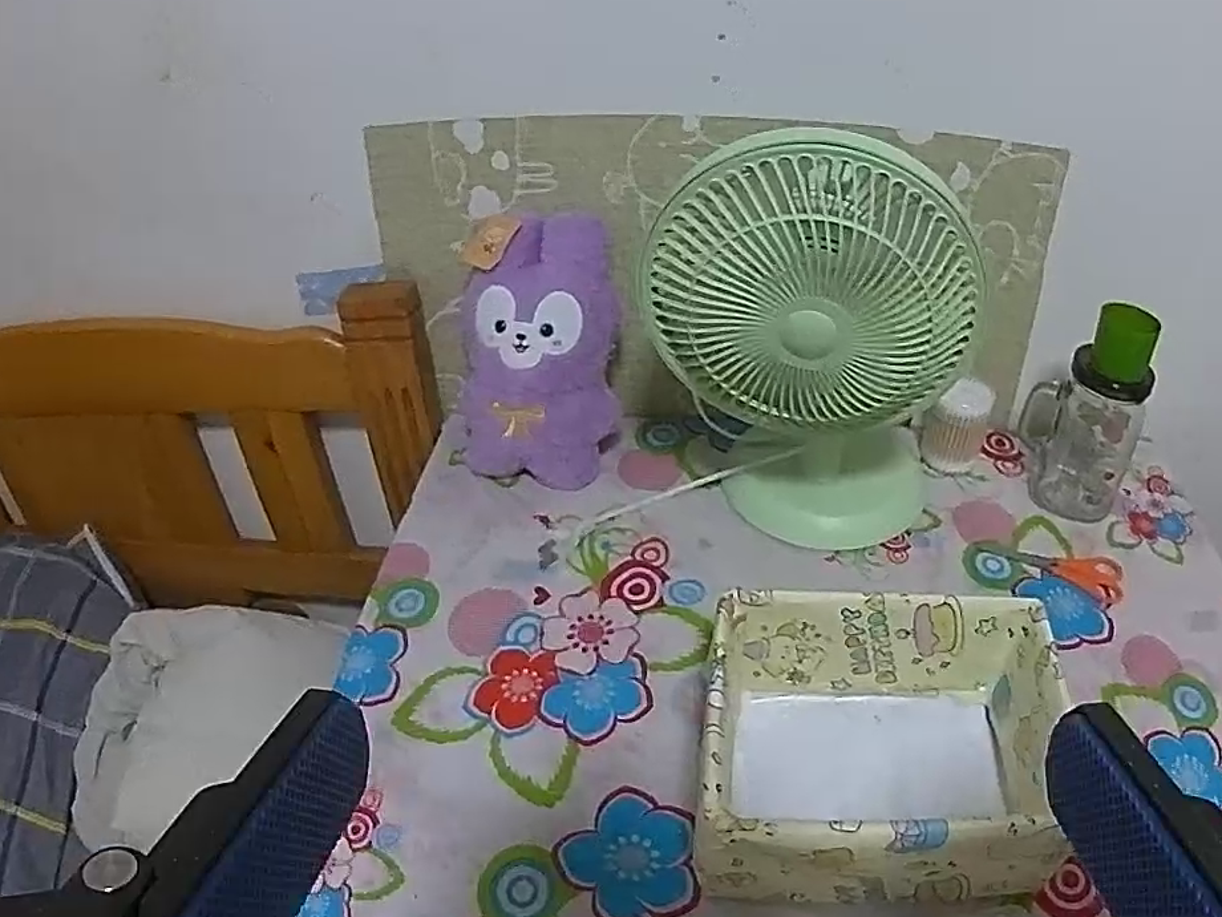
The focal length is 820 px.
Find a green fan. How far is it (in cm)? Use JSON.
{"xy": [808, 267], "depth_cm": 44.7}
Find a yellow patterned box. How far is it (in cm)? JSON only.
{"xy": [844, 706], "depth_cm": 49.9}
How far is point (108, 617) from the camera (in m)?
0.760
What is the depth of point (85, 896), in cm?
5.6
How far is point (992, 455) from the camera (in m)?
0.732
